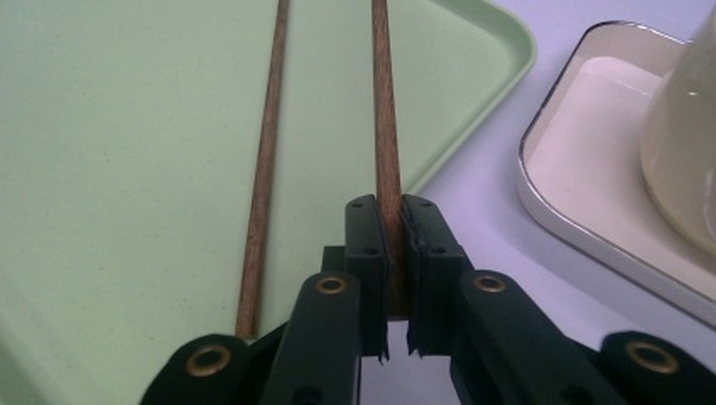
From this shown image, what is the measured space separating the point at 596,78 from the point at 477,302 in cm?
20.1

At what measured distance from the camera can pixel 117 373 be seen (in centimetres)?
11.3

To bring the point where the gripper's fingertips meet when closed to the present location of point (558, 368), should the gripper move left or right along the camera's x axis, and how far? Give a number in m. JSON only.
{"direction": "right", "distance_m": 0.019}

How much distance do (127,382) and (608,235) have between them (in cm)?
18.7

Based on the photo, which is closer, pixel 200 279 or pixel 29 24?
pixel 200 279

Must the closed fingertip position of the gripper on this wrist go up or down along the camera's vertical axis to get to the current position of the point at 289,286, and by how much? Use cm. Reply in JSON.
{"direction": "down", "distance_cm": 2.3}

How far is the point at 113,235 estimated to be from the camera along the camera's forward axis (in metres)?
0.135

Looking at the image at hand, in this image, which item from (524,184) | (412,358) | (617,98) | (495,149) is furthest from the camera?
(617,98)

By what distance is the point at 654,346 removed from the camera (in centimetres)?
5.6

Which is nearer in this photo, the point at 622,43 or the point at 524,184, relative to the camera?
the point at 524,184

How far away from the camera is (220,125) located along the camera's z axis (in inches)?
6.44

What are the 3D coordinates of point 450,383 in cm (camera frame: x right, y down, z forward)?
(3.1, 6.0, 12.1)

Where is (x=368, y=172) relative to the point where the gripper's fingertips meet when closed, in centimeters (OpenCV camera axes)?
(-0.4, -1.9, 4.6)

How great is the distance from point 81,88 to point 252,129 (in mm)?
82

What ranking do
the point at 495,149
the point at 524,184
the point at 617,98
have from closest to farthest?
the point at 524,184, the point at 495,149, the point at 617,98

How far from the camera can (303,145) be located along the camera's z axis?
0.532 feet

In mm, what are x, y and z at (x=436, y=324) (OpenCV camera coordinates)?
(17, 26, 78)

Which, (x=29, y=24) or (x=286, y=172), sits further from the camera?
(x=29, y=24)

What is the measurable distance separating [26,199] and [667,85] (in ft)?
0.809

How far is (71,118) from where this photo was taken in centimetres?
15.8

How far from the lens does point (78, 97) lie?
16.4 centimetres

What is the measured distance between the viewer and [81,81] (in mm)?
169

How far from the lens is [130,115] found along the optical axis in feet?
0.532

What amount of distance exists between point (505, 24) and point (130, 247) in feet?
0.706

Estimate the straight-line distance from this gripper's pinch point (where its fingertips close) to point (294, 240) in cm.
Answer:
4.4

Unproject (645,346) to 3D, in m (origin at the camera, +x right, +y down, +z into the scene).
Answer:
(0.044, 0.022, 0.056)

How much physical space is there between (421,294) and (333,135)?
0.346 feet
